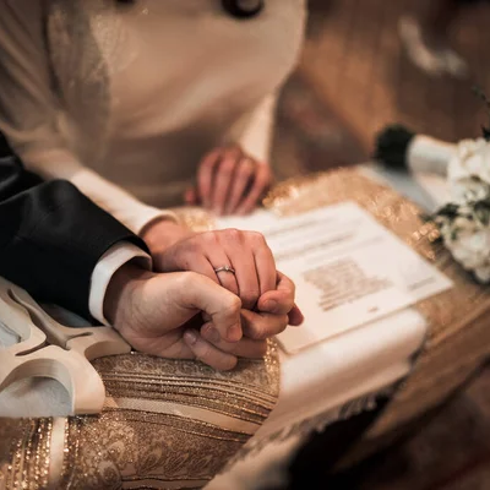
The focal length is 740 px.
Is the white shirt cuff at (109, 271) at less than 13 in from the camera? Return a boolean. False
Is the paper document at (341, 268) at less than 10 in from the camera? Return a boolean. False
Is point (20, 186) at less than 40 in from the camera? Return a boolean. True
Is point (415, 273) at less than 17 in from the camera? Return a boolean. False
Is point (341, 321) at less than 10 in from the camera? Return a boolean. False
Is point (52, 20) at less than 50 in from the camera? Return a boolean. True
